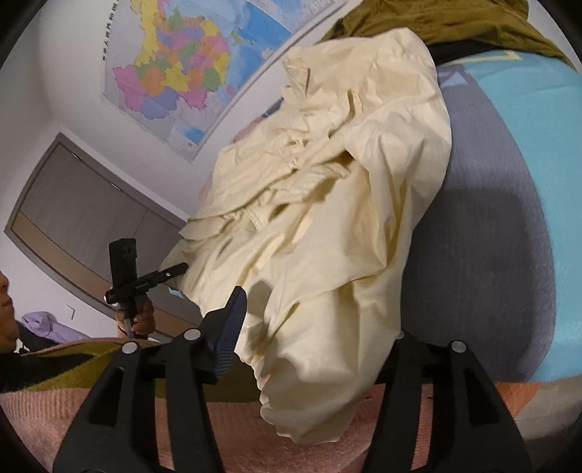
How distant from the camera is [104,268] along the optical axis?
3.741 feet

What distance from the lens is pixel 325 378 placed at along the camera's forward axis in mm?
69

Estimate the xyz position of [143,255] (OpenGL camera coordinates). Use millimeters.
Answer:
(-1051, -144, -1337)

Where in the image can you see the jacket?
(327, 218)

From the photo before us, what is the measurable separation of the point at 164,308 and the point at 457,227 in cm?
180.8

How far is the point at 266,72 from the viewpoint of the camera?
478 mm

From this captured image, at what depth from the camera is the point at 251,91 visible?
1.785ft

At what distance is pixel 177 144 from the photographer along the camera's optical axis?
84.7cm

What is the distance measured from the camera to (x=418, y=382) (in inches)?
1.89

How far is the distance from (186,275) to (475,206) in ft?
1.210

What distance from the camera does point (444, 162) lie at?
0.119m

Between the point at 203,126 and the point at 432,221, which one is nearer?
the point at 432,221

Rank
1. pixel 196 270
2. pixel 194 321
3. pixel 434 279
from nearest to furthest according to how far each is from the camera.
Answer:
1. pixel 434 279
2. pixel 196 270
3. pixel 194 321

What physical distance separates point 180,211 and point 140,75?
1.125 metres

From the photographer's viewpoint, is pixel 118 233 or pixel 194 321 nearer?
pixel 118 233

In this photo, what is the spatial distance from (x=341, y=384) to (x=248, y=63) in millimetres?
656

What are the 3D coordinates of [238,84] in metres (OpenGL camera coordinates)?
(-0.156, 0.434, -0.530)

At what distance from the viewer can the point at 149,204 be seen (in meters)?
1.376

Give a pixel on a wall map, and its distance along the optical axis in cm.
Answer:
(175, 73), 50.2 cm
